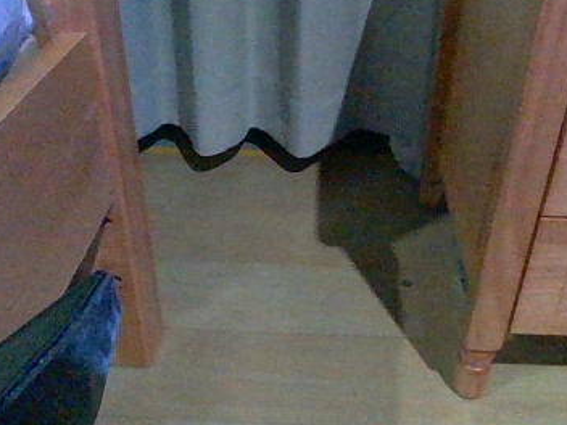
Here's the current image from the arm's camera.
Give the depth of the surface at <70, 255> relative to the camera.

about 482 mm

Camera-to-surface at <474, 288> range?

about 606 mm

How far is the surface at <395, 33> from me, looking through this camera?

about 906 mm

